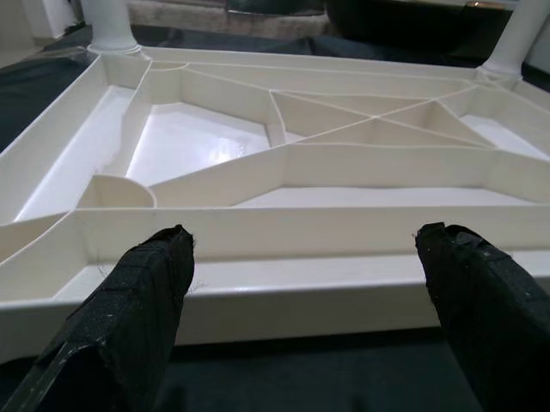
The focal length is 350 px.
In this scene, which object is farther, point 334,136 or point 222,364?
point 334,136

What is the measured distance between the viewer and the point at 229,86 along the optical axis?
0.997 feet

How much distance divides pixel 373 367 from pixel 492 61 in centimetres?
42.0

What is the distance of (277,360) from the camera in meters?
0.151

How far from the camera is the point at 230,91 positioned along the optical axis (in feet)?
1.003

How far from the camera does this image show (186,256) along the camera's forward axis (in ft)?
0.324

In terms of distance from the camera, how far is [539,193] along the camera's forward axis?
0.794 feet

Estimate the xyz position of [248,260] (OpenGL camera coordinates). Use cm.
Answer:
(-1.3, -3.0, -17.8)

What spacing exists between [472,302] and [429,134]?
0.748 ft

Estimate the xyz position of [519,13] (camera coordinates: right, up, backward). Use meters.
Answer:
(0.281, 0.217, -0.398)

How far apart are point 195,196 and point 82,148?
112 millimetres

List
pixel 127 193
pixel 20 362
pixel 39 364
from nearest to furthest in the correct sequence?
1. pixel 39 364
2. pixel 20 362
3. pixel 127 193

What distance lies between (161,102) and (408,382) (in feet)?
0.964

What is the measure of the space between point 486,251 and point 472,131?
0.241m

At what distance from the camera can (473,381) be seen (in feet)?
0.248

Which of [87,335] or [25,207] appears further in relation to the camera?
[25,207]

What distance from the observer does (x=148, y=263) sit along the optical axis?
78 mm

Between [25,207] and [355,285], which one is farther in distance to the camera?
[25,207]

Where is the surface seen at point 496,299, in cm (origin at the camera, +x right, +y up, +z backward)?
(4.4, -1.9, -6.8)

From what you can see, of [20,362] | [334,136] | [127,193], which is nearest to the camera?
[20,362]

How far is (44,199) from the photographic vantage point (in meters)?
0.199

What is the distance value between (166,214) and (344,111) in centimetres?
19.0

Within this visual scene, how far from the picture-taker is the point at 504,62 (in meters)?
0.406
